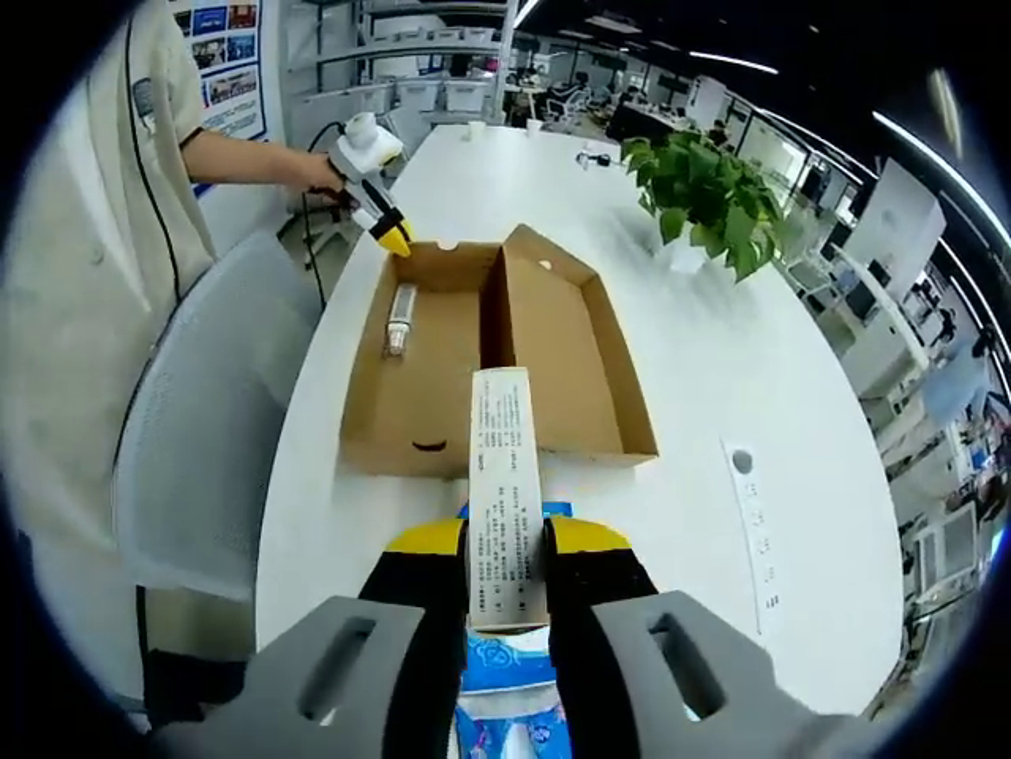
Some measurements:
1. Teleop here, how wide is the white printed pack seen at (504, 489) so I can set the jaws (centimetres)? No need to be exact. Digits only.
3
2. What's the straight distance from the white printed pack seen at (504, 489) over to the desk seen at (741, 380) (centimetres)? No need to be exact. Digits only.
52
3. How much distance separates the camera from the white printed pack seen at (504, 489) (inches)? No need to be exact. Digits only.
5
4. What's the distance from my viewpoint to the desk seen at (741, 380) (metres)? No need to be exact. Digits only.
0.46
